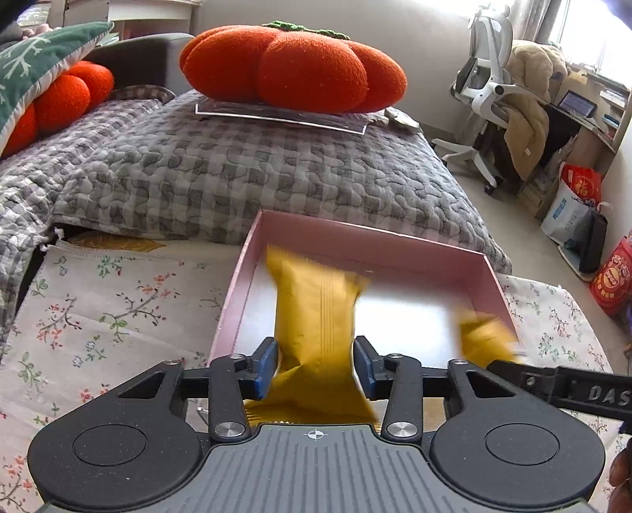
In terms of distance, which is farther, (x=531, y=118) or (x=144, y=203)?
(x=531, y=118)

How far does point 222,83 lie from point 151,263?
0.240m

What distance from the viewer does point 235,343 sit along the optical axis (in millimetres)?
219

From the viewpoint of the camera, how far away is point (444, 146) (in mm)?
1644

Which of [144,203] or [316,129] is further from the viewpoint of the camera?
[316,129]

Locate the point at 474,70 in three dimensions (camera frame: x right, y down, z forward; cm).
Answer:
(87.3, -112.6, 117.5)

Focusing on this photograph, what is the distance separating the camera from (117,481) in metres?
0.036

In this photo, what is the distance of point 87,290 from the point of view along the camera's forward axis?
0.213 m

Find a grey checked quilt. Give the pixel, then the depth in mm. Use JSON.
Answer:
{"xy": [237, 170], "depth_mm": 279}

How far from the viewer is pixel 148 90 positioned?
46.5cm

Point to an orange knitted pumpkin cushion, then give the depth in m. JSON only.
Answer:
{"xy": [292, 67], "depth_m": 0.279}

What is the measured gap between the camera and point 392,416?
0.215 feet

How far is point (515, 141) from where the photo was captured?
1203mm

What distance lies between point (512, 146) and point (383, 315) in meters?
1.555

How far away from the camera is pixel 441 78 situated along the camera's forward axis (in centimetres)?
169.4

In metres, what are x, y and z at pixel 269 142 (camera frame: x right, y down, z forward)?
(-0.055, -0.154, 0.321)

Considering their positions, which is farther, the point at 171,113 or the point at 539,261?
the point at 539,261

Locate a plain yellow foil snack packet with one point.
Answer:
(316, 308)

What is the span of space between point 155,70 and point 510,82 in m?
1.573

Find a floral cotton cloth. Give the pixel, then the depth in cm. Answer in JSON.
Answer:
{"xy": [119, 308], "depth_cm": 21.3}

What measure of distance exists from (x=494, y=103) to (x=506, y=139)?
202 mm

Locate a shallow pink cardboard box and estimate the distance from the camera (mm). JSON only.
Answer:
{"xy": [356, 231], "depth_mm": 283}
